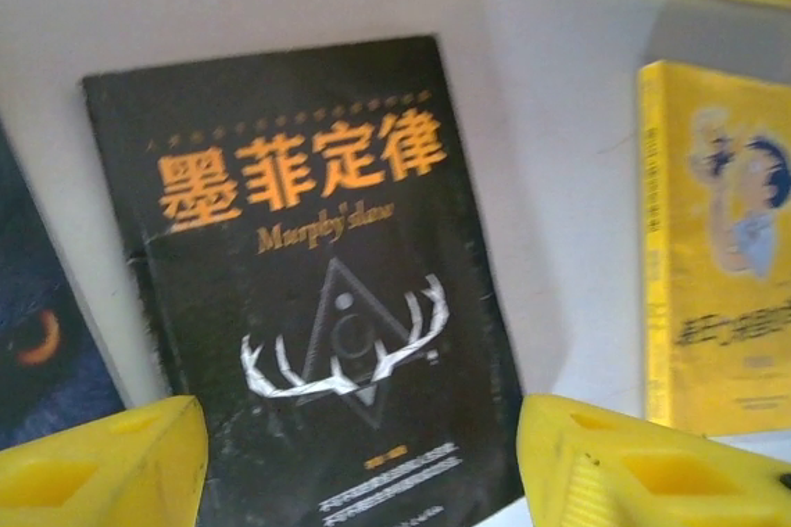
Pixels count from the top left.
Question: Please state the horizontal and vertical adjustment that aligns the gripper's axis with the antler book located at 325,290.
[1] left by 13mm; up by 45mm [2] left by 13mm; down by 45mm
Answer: 2

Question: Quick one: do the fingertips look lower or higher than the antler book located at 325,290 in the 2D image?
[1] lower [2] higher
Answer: 1

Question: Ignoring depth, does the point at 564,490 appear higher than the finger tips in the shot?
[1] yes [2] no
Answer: 2

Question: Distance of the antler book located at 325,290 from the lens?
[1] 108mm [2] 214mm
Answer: 2

